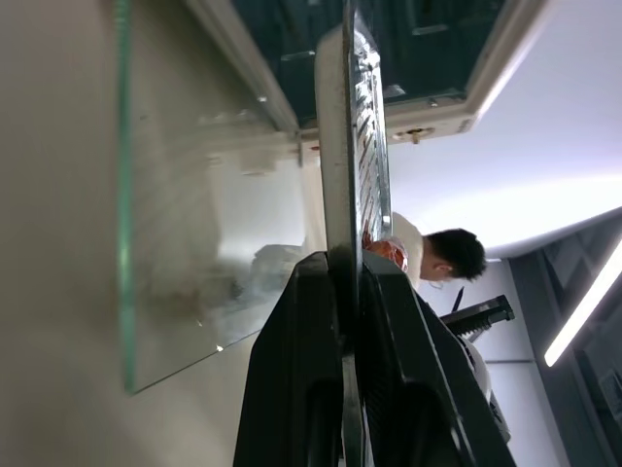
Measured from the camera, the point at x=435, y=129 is 37 centimeters away.
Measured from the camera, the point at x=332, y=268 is 8 centimeters away.
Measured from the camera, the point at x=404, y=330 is 6 centimeters away.
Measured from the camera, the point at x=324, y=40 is 8 centimeters away.
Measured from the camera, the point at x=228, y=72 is 24 centimeters away.
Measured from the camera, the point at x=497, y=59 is 28 centimeters away.
